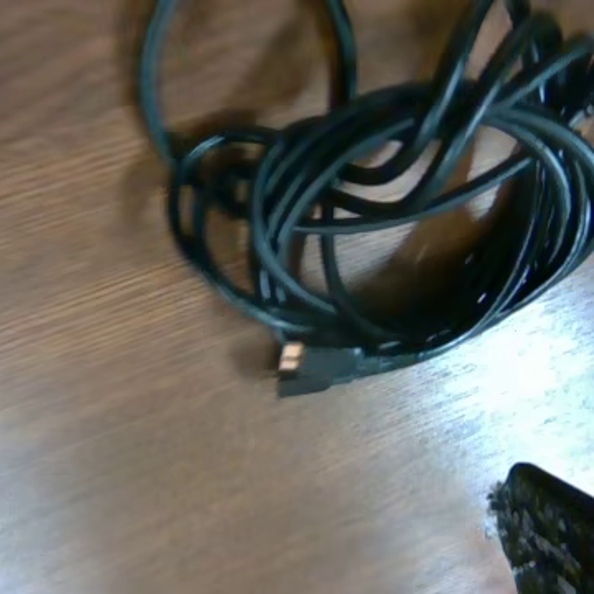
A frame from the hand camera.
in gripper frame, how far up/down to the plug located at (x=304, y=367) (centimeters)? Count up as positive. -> -3.0
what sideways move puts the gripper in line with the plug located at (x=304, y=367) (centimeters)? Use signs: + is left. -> -1.8
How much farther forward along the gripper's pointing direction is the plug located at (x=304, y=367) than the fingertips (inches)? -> 3.3
